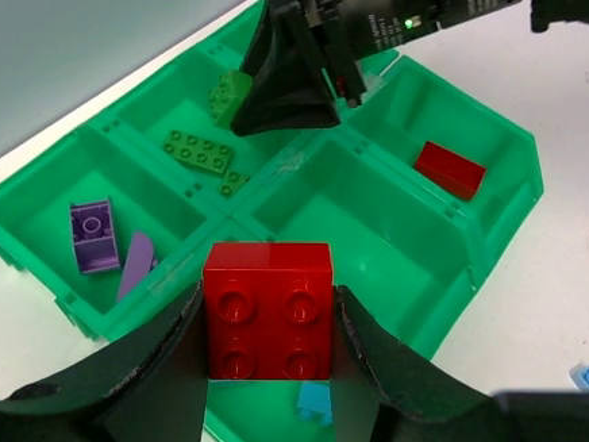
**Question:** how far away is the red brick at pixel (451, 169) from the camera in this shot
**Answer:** 50.7 cm.

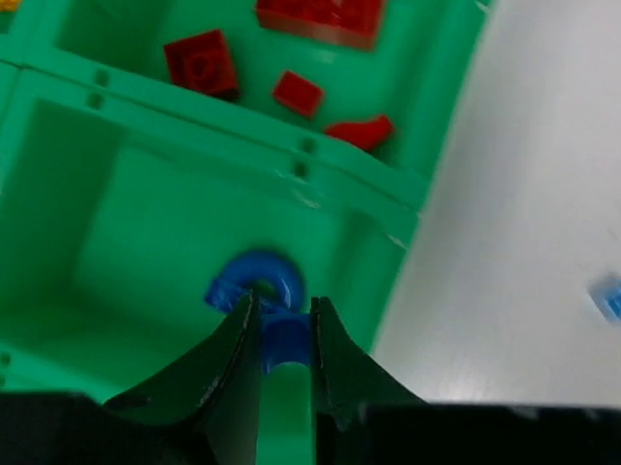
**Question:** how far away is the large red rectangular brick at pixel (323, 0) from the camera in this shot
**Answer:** 26.0 cm.

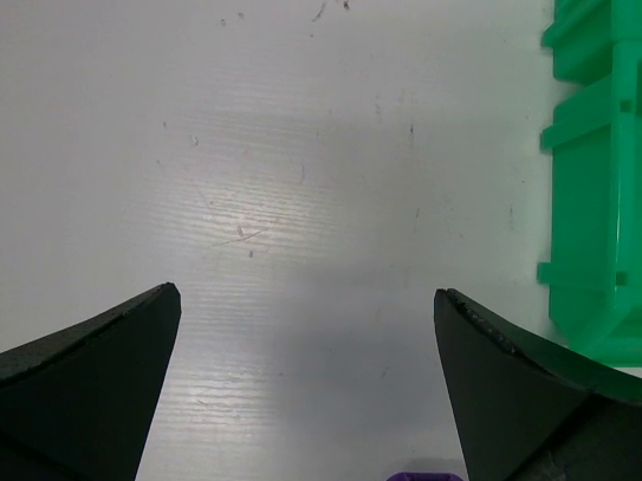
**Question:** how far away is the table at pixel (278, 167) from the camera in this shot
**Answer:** 30.4 cm.

